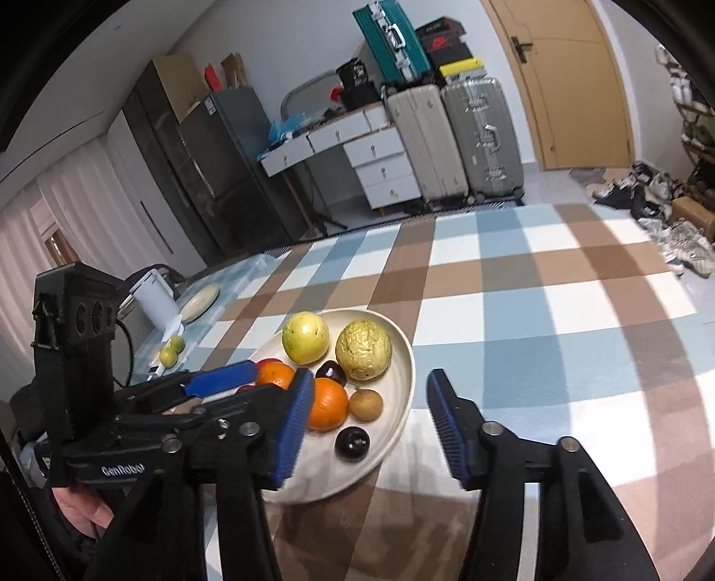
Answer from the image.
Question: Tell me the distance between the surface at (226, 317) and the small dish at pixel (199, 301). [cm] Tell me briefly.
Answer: Just about 51.8 cm.

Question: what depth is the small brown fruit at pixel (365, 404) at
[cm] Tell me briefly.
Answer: About 18.7 cm from the camera.

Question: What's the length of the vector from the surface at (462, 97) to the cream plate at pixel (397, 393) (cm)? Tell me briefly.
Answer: I get 150.9 cm.

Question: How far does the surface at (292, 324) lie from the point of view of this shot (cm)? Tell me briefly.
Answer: The depth is 25.2 cm.

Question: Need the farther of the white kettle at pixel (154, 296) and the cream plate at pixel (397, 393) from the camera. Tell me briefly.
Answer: Probably the white kettle.

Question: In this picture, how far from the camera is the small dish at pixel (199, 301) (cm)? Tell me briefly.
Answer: Somewhere near 84.5 cm.

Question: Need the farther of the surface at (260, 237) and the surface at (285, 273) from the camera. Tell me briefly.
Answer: The surface at (260, 237) is the farther one.

